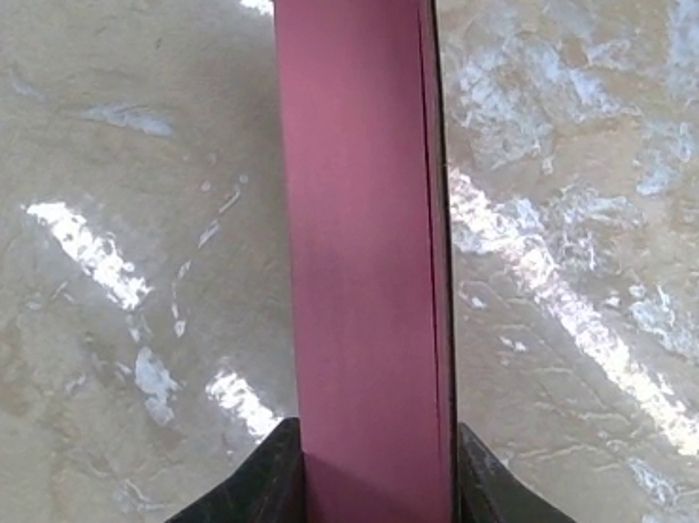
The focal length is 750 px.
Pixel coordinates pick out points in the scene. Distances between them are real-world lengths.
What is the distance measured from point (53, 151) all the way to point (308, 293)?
0.113m

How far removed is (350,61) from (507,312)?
0.098 m

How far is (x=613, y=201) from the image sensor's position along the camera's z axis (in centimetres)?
19.9

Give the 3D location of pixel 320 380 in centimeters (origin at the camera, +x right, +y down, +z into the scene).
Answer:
(-0.5, 2.0, 12.2)

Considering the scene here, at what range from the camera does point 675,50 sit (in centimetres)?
19.9

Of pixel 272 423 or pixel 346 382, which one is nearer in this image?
pixel 346 382

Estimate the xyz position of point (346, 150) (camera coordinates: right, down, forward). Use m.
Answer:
(0.000, -0.018, 0.123)

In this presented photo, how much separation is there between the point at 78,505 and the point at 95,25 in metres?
0.129

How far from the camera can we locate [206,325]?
20.2cm

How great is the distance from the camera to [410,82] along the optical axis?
0.123 meters

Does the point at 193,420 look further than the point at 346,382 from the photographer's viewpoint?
Yes

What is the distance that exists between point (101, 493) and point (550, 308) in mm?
133

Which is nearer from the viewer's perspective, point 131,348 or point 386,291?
point 386,291

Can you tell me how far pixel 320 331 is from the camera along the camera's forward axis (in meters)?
0.123

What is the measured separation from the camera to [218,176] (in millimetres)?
203

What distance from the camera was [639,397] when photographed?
0.197 metres

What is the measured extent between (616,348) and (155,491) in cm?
13.2

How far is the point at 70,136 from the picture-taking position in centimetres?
20.5

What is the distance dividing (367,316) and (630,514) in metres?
0.122

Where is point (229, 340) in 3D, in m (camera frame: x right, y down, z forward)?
(-0.032, 0.022, 0.202)

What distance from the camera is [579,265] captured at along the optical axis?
7.82 inches
